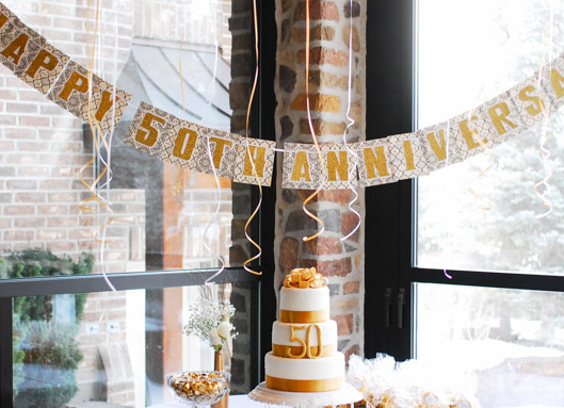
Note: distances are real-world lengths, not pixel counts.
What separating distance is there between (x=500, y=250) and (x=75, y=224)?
1536 millimetres

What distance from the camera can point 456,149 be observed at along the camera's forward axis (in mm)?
2742

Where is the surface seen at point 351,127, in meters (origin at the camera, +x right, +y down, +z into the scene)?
(0.27, -0.30, 3.28)

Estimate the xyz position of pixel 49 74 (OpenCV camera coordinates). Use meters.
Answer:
(-0.75, -0.42, 2.70)

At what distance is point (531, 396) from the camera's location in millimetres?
2909

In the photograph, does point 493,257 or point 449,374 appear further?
point 493,257

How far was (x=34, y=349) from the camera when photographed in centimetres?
289

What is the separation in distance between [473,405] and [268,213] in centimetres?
139

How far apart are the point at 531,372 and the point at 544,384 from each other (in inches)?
2.4

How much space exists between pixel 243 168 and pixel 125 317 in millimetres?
746

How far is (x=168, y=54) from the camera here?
3.27 metres

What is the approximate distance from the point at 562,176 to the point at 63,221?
5.74ft

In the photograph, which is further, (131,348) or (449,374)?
(131,348)

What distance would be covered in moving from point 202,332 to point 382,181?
2.66ft

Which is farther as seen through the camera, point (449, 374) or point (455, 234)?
point (455, 234)

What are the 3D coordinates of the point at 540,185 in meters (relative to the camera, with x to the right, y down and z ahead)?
(0.90, -0.06, 2.90)

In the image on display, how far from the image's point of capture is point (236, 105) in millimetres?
3460

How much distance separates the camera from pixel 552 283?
9.31 feet

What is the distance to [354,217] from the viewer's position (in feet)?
10.8

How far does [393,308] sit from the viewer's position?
3262 mm

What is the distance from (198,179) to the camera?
3.33 m
